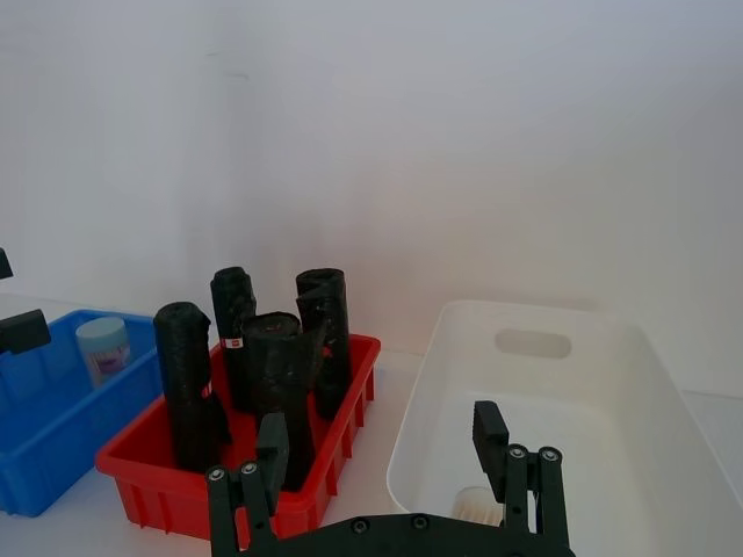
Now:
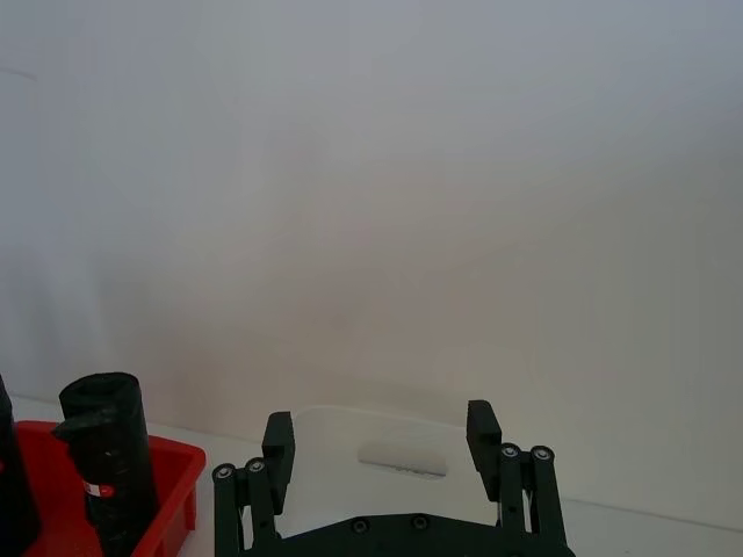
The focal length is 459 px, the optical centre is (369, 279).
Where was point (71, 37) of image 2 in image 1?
[271, 45]
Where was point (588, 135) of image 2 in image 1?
[676, 63]
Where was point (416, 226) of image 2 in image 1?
[533, 156]
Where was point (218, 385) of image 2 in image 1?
[373, 305]
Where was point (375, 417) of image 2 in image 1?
[508, 308]
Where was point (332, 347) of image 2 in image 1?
[466, 264]
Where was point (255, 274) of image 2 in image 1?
[404, 209]
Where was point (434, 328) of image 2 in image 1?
[551, 241]
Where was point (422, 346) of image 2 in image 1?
[541, 257]
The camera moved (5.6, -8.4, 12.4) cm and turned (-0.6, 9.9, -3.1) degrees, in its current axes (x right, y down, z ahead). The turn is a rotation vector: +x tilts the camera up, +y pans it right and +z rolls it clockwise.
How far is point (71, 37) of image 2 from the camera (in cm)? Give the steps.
Match in image 1: (271, 45)
Lens distortion: small
With the camera's turn undone = (271, 45) rotated by (0.6, -9.9, 3.1) degrees = (197, 19)
Shift in x = 197 - 71 = 126 px
Pixels from centre = 197 - 369 = -172 px
Depth = (focal length * move right - pixels from centre * move ahead) / shift = (459 * 5.6 - (-172) * 12.4) / 126 = (2570.4 - (-2132.8)) / 126 = 4703.2 / 126 = 37.3 cm
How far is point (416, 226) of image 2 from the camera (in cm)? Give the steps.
Match in image 1: (533, 156)
Lens distortion: small
With the camera's turn undone = (533, 156) rotated by (0.6, -9.9, 3.1) degrees = (454, 163)
Shift in y = 163 - 226 = -63 px
Pixels from centre = 163 - 279 = -116 px
Depth = (focal length * move down - pixels from centre * move ahead) / shift = (459 * (-8.4) - (-116) * 12.4) / (-63) = (-3855.6 - (-1438.4)) / (-63) = -2417.2 / (-63) = 38.4 cm
